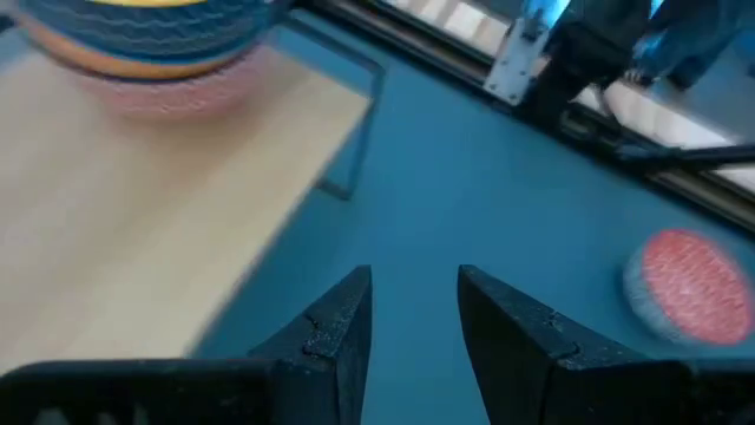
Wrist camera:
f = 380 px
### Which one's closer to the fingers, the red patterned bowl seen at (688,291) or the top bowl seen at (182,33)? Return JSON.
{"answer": "top bowl"}

